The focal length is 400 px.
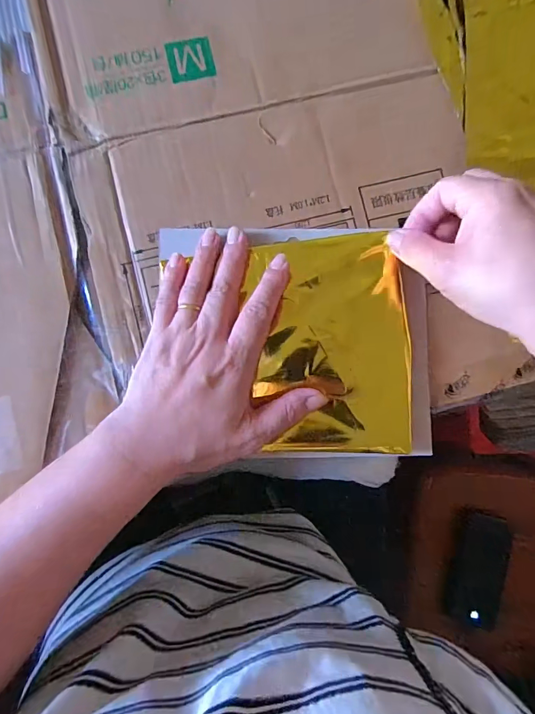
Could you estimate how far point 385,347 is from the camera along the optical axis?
0.280 m

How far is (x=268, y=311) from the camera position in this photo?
0.849 feet

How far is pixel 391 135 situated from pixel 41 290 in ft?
0.910

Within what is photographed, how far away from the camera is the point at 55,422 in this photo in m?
0.274

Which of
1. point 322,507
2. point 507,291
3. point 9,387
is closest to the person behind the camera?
point 507,291

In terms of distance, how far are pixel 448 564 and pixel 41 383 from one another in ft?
2.006

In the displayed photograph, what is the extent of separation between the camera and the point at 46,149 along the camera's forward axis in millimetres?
290

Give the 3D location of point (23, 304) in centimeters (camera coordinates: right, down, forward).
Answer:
(-16.9, -3.7, 27.7)

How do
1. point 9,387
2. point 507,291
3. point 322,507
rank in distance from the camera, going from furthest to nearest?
point 322,507, point 9,387, point 507,291

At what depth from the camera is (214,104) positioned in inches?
11.56

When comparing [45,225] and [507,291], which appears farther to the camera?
[45,225]

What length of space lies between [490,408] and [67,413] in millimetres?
509

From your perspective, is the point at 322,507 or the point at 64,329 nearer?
the point at 64,329

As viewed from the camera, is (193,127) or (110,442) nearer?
(110,442)

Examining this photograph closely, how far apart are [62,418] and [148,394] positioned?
7.8 cm

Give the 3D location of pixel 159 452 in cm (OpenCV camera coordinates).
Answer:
(-6.2, 5.5, 23.1)

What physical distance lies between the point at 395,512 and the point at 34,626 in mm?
538

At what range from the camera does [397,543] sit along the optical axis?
2.064 feet

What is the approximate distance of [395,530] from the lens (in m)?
0.633

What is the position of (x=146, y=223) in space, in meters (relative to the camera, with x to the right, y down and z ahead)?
(-0.087, -0.097, 0.287)

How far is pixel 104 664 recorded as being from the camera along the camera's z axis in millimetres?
233

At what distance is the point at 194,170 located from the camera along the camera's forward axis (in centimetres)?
29.0

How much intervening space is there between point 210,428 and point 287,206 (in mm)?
169
